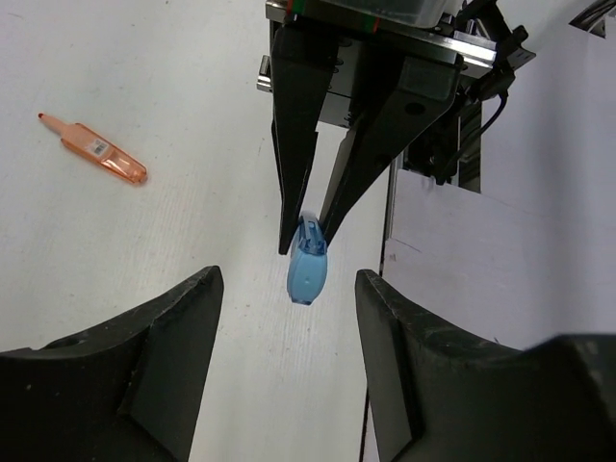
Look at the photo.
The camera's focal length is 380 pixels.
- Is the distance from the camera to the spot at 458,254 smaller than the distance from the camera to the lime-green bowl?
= no lime-green bowl visible
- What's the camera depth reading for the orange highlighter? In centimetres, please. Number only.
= 36.2
